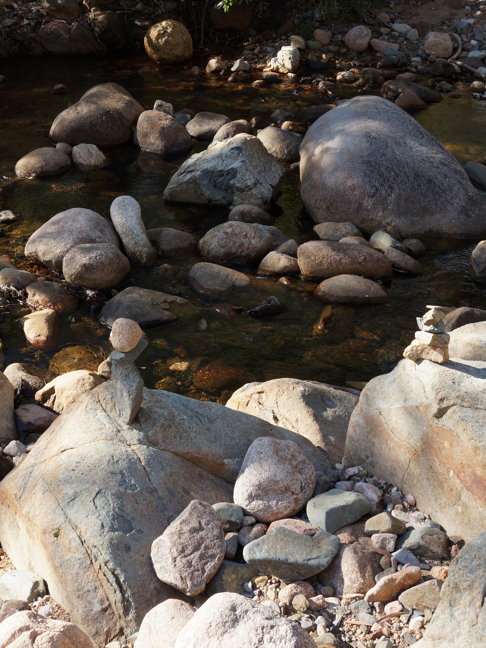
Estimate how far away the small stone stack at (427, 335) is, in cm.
360.2
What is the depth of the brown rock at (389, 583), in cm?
283.6
